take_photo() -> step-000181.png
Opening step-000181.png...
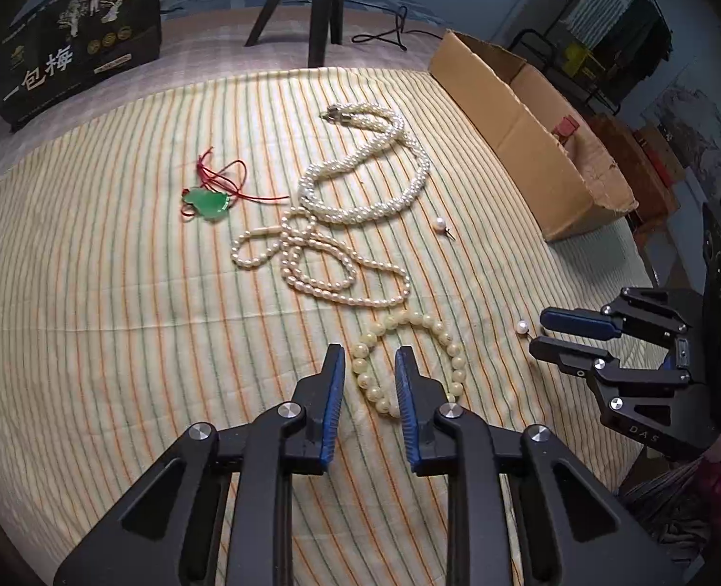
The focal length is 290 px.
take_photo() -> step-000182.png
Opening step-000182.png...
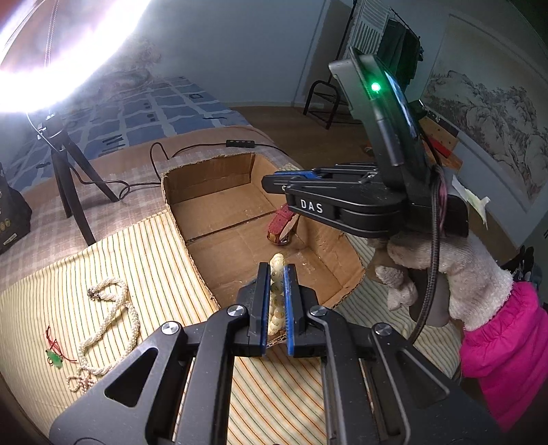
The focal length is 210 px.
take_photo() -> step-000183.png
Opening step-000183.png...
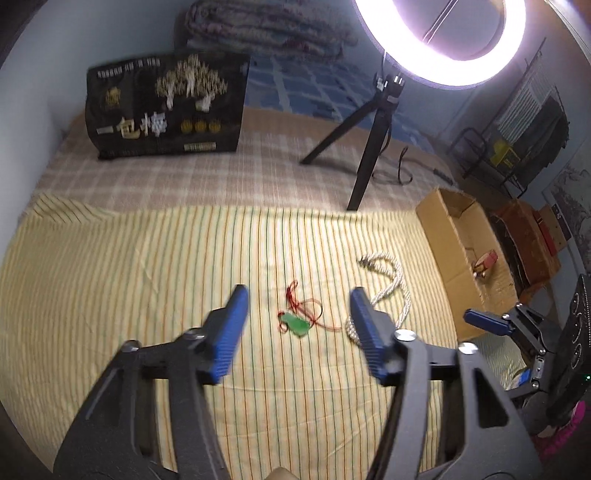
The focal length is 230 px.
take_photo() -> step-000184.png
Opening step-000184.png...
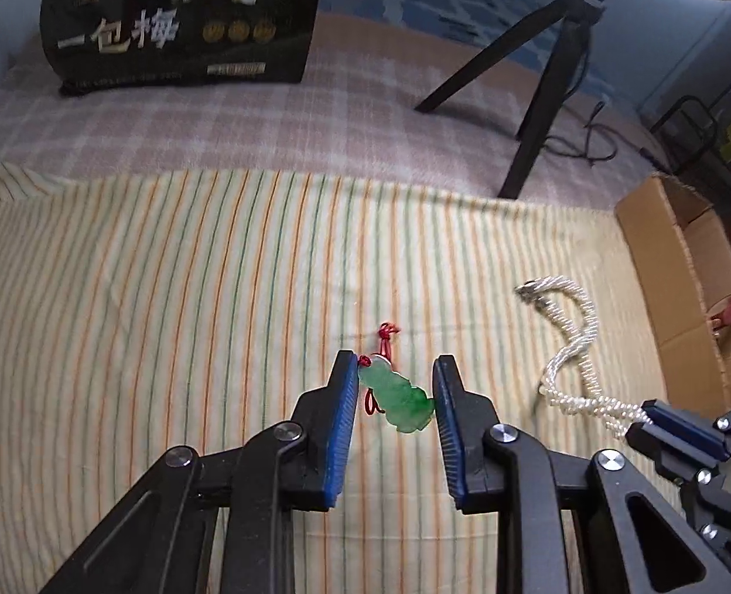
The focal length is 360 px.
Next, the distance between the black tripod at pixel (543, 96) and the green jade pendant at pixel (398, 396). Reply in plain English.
My estimate is 0.217 meters.
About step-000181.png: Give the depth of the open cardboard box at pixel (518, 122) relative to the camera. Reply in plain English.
Depth: 0.193 meters.
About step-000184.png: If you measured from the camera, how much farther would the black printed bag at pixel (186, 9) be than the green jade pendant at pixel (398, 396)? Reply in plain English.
0.051 meters more distance.
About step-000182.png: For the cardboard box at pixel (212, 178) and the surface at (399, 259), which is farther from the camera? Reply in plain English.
The cardboard box at pixel (212, 178) lies farther out.
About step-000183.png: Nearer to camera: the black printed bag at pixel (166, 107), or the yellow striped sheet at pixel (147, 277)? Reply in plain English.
The yellow striped sheet sits closer.
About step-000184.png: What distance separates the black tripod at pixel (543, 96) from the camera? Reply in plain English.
Around 0.198 meters.
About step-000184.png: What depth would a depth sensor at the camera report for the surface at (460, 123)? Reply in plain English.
About 0.289 meters.
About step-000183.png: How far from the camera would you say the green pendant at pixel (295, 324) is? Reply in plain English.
0.213 meters, roughly.
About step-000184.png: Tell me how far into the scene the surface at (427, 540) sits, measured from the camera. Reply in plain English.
The surface at (427, 540) sits about 0.150 meters away.
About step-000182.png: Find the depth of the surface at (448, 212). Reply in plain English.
Around 0.080 meters.
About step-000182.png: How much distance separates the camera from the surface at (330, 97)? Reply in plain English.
That's 1.650 meters.
